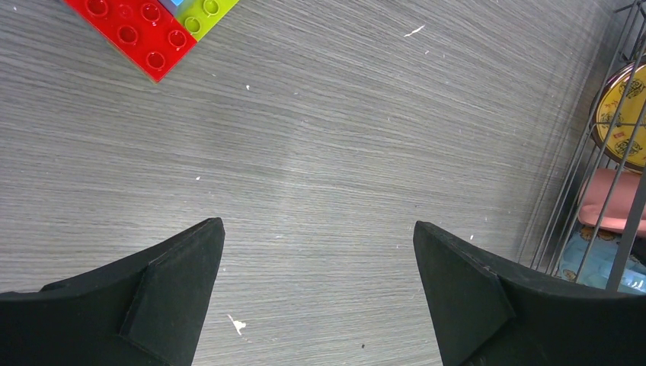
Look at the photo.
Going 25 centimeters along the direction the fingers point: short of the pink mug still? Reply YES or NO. NO
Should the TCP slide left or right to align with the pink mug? Right
